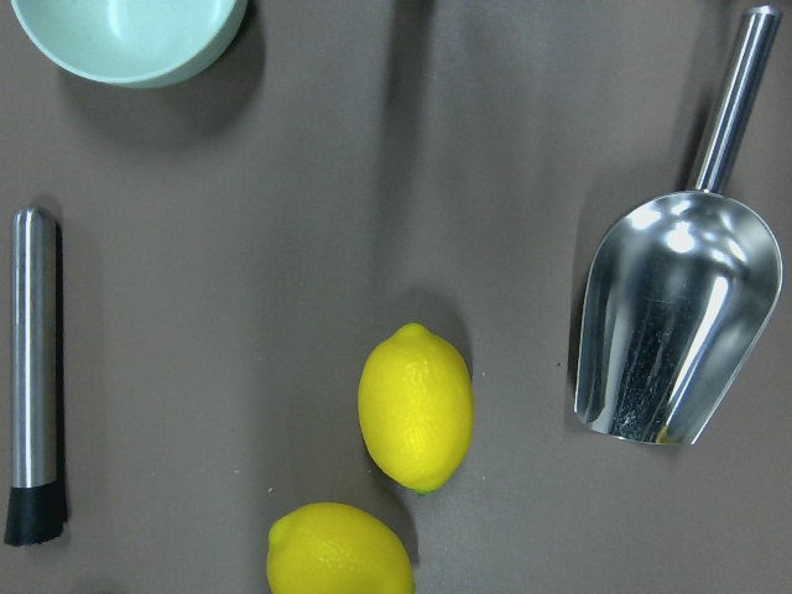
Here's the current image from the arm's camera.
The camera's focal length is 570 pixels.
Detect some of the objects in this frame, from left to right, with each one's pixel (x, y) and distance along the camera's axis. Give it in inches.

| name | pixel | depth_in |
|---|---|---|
| metal muddler | [36, 514] | 13.7 |
| mint green bowl | [134, 43] | 14.1 |
| yellow lemon | [327, 547] | 12.0 |
| yellow lemon | [416, 402] | 11.6 |
| metal scoop | [681, 291] | 12.3 |

